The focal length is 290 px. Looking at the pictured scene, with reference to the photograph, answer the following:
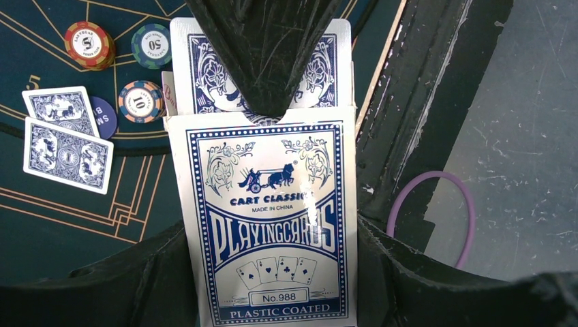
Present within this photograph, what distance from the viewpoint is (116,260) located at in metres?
0.08

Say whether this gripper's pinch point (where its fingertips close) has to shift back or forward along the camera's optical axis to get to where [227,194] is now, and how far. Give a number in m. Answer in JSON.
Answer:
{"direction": "back", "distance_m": 0.045}

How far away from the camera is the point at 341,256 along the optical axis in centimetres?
8.5

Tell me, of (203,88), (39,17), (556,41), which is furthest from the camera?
(556,41)

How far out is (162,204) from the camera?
0.33m

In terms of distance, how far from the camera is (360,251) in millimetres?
107

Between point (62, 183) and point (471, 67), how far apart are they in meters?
0.47

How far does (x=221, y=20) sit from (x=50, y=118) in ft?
1.04

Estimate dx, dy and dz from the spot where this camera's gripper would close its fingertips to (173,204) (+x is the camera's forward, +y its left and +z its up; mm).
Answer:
(182, 128, -19)

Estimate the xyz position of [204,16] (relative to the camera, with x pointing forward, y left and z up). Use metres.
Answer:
(0.078, 0.024, 0.040)

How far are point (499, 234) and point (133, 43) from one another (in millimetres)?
469

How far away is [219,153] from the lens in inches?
3.97

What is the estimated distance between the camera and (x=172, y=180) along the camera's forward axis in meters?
0.33

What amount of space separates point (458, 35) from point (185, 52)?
1.079ft

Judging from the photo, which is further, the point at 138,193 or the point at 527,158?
the point at 527,158

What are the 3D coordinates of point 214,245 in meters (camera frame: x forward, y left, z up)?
(0.106, 0.029, -0.029)

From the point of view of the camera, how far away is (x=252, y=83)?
0.09 meters

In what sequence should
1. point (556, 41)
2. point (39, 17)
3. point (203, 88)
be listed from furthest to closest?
point (556, 41)
point (39, 17)
point (203, 88)

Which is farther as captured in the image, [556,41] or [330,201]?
[556,41]

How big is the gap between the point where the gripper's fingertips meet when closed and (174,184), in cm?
21.7

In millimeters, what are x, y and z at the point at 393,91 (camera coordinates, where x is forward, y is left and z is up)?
(328, -112, 84)

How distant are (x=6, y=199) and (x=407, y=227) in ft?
1.49

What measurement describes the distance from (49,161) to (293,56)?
13.52 inches

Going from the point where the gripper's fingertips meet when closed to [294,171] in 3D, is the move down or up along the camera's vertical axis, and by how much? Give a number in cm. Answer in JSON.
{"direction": "up", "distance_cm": 2.2}

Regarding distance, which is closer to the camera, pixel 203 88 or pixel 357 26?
pixel 203 88

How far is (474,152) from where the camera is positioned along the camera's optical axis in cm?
34.3

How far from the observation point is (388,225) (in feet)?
1.14
